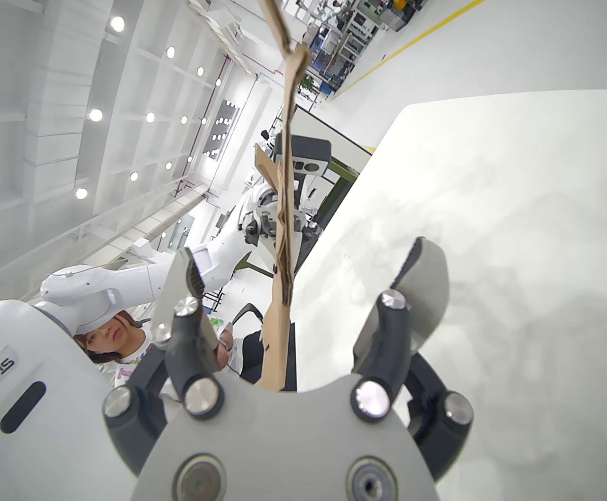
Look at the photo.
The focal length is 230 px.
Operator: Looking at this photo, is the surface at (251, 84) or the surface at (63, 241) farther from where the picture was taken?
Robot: surface at (251, 84)
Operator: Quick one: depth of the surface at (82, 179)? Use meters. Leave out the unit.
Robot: 3.99
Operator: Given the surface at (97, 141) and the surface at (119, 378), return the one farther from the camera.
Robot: surface at (97, 141)
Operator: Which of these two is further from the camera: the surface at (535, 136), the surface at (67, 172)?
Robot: surface at (67, 172)
